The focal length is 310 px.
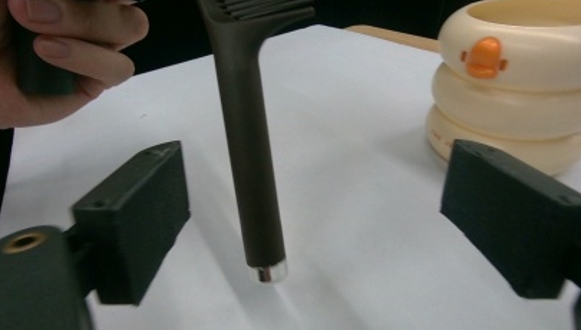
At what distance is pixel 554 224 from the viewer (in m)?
0.066

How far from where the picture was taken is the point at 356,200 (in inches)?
8.43

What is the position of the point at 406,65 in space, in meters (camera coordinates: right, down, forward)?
(0.148, -0.127, 0.393)

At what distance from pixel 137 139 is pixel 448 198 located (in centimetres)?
30.0

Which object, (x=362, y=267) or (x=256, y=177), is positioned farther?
(x=362, y=267)

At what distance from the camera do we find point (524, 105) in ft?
0.573

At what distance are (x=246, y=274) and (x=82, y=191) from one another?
172mm

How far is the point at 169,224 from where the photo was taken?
87 mm

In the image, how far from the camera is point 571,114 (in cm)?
17.3

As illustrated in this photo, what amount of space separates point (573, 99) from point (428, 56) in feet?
0.864

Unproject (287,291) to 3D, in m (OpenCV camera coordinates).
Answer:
(-0.001, 0.067, 0.166)

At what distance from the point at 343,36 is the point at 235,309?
478 millimetres

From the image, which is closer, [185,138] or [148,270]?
[148,270]

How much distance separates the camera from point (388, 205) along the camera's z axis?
206 mm

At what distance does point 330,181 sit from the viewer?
9.15 inches

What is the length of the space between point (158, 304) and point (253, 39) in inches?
5.72

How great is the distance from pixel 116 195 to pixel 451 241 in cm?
17.5

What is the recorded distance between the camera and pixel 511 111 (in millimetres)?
178

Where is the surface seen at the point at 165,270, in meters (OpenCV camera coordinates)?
(-0.074, 0.063, 0.187)

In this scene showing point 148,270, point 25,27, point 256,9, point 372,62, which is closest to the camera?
point 148,270

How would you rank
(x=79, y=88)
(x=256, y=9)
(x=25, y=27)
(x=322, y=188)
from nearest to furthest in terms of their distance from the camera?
(x=256, y=9)
(x=25, y=27)
(x=79, y=88)
(x=322, y=188)

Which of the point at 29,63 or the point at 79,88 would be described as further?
the point at 79,88

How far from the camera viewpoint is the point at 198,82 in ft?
1.386
